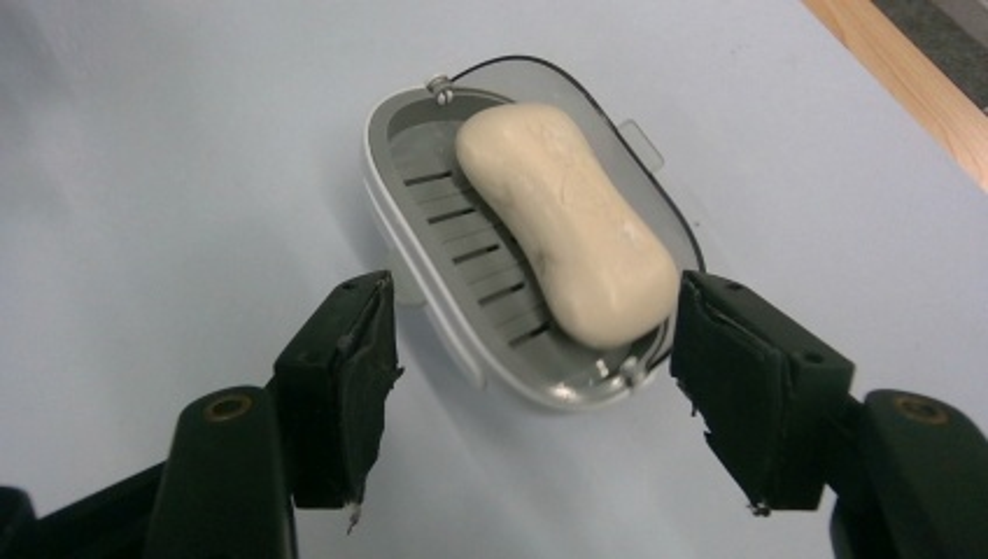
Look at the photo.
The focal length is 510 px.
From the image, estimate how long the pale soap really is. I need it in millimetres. 92
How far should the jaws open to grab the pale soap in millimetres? 37
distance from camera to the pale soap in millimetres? 156
